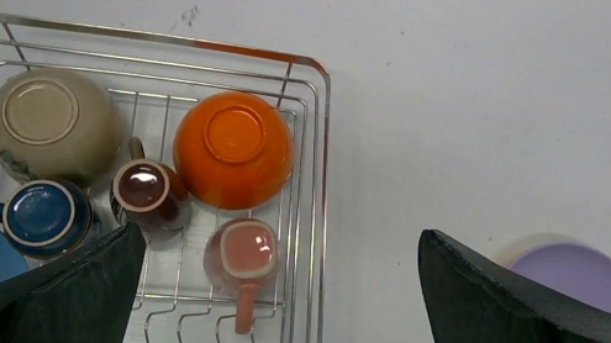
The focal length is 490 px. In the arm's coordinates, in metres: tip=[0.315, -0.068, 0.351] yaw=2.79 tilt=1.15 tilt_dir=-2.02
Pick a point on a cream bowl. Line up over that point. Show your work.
Cream bowl: pixel (51, 123)
Going straight down, the gripper lands at: (226, 279)
Error right in the picture ≈ -0.149 m
Error up in the picture ≈ 0.121 m
Picture right, in the arm's axes = (cos(yaw), sin(yaw)) = (cos(2.79), sin(2.79)) = (-0.939, 0.344)
Picture up, in the arm's axes = (-sin(yaw), cos(yaw)) = (-0.344, -0.939)
Move = error right × picture right + error up × picture up = -0.149 × (-0.939, 0.344) + 0.121 × (-0.344, -0.939) = (0.098, -0.165) m
Goal = tip + move = (0.315, -0.068) + (0.098, -0.165) = (0.413, -0.233) m
Length of the move = √(0.098² + (-0.165)²) = 0.192 m
Lined up before moving (within 0.02 m)? 0.192 ≥ 0.02, so no
